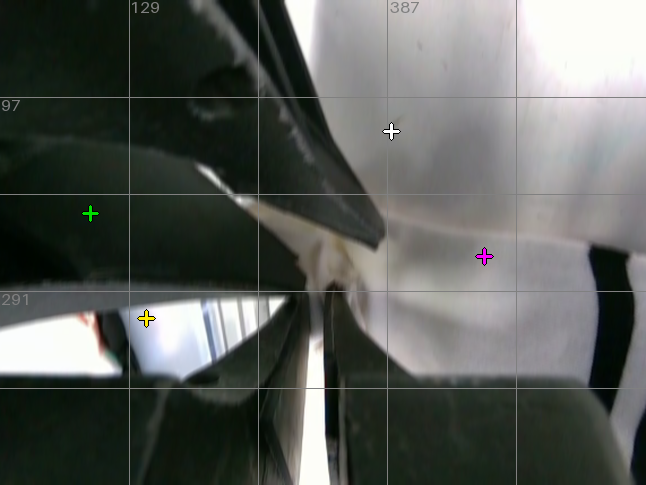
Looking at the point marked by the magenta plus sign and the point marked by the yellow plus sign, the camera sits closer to the point marked by the magenta plus sign.
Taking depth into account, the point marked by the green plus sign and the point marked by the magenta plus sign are 86 millimetres apart.
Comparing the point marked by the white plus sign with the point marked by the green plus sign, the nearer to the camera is the point marked by the green plus sign.
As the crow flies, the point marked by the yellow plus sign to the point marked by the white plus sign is 462 millimetres.
